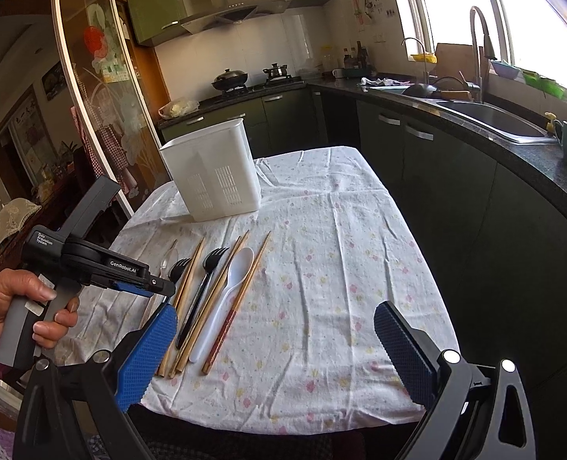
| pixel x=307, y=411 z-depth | 17 centimeters. |
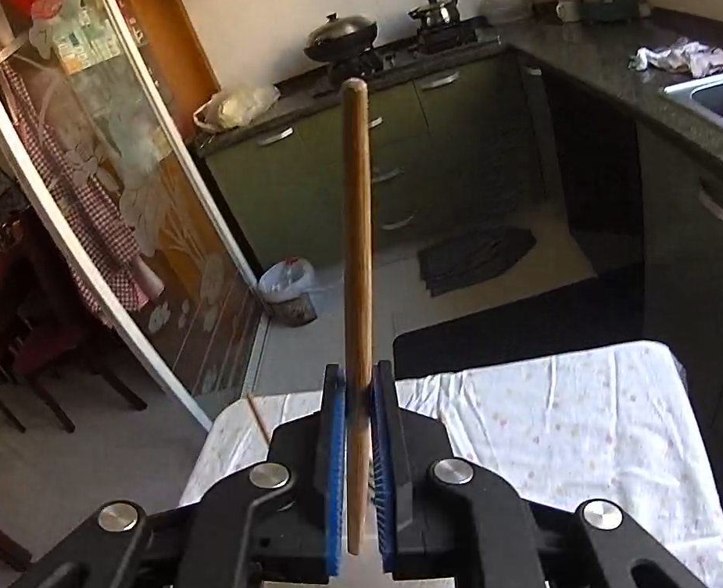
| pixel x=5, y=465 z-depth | 191 centimeters. |
